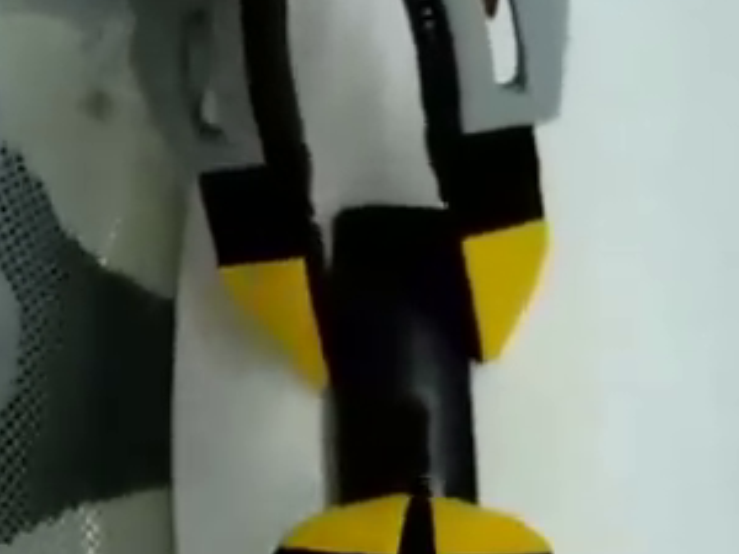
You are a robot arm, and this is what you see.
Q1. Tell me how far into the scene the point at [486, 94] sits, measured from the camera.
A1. Estimated at 10.0 centimeters.

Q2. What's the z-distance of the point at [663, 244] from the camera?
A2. I'd estimate 15.7 centimeters.

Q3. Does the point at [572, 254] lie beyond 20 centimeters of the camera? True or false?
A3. False

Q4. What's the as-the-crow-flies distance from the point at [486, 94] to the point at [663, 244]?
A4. They're about 9.9 centimeters apart.

